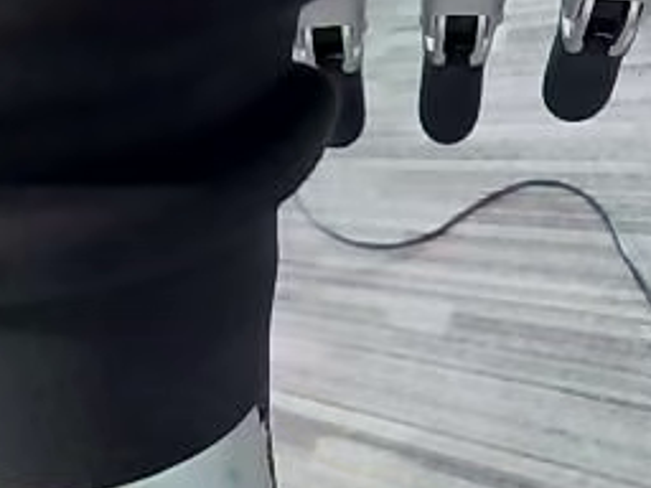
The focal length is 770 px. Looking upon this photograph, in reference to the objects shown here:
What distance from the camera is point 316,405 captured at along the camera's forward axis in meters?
0.828

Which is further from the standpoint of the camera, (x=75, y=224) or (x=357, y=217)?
(x=357, y=217)

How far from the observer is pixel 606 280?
26.89 inches

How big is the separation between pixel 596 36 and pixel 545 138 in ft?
2.121

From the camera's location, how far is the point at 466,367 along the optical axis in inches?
28.85

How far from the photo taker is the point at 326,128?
6.5 cm

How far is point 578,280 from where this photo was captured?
2.291 ft

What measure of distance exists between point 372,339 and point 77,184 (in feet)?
2.544

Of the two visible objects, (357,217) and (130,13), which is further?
(357,217)

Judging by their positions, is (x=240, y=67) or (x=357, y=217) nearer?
(x=240, y=67)

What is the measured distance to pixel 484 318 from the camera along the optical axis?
74.1 cm

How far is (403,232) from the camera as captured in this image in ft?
2.777

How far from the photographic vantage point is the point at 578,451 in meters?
0.638

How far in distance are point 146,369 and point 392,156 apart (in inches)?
33.51

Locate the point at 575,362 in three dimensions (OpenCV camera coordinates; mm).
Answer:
(222, 105, 670)

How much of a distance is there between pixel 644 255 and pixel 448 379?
0.698 feet

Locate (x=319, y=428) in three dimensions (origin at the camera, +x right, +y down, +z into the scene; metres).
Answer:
(-0.006, 0.199, 0.816)

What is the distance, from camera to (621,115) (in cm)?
73.5

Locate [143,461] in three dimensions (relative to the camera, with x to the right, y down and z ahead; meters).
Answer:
(-0.016, 0.019, 0.065)
